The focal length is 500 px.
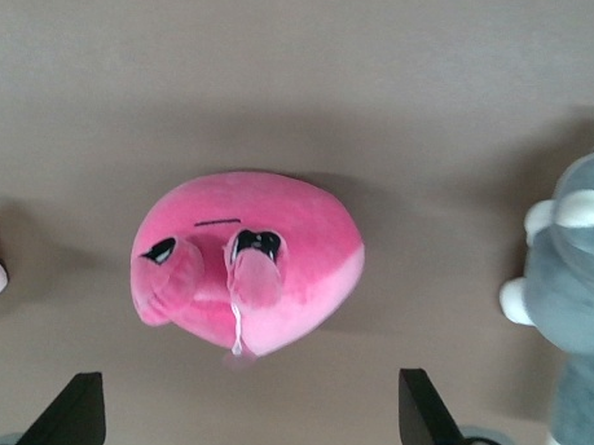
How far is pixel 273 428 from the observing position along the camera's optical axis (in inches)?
21.32

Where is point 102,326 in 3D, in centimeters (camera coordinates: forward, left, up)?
(55.1, 21.4, -11.4)

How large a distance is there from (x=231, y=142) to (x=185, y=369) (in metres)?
0.25

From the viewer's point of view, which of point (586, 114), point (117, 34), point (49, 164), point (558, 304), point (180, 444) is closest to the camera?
point (558, 304)

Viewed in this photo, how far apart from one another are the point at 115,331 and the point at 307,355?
21.2 centimetres

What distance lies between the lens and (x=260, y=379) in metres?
0.53

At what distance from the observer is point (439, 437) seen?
117mm

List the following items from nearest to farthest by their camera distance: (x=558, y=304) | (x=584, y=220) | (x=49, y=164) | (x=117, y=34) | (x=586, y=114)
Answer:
(x=584, y=220), (x=558, y=304), (x=586, y=114), (x=117, y=34), (x=49, y=164)

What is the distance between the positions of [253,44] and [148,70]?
0.11 m

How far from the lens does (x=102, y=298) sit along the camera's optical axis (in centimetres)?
54.1

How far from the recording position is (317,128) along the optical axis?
45.1cm

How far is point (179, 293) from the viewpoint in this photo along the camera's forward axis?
30.9 centimetres

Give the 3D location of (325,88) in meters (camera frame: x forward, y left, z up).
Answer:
(0.441, -0.025, 0.119)

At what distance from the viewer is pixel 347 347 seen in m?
0.50

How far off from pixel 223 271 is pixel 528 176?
273 millimetres

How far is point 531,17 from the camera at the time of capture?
1.298ft

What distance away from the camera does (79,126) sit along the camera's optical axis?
495 mm

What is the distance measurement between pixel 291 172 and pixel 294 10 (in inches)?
5.65

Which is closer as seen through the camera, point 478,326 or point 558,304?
point 558,304

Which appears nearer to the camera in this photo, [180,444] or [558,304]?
[558,304]

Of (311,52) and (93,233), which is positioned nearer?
(311,52)

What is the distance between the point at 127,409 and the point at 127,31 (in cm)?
41.0

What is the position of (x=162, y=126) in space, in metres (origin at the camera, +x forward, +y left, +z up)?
(0.478, 0.130, 0.094)
